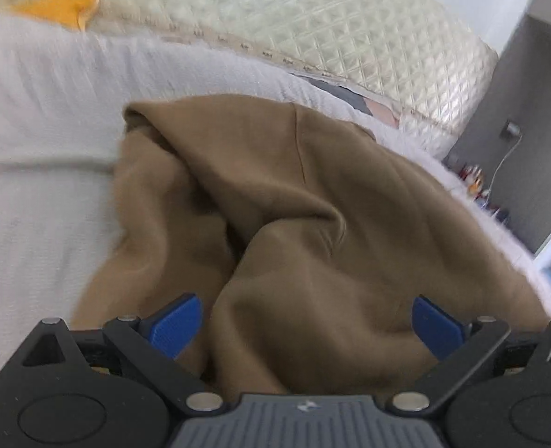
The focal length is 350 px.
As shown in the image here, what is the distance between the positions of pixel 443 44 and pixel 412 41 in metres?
0.14

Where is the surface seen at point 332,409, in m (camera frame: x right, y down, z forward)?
(0.010, 0.035, 0.060)

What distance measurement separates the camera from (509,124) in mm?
1317

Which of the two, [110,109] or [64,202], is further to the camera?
[110,109]

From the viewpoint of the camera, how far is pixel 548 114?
1289mm

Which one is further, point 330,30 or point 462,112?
point 462,112

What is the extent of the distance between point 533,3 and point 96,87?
5.328ft

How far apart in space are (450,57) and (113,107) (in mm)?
1052

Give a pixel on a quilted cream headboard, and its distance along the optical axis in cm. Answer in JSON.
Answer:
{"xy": [290, 11], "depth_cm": 74.0}

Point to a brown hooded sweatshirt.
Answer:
[300, 222]

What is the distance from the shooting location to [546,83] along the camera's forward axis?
1.24 metres

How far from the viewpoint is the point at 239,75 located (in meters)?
0.45

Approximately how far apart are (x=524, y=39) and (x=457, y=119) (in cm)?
52.3

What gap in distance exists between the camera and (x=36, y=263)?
0.23m

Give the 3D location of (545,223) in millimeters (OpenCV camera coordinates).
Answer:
(1282, 0, 1336)

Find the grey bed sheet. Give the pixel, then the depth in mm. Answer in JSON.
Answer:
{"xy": [14, 166], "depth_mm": 275}

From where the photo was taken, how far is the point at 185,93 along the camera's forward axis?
0.41 metres

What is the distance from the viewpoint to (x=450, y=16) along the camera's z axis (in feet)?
2.87

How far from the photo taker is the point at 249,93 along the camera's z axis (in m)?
0.46

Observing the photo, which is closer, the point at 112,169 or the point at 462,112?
the point at 112,169
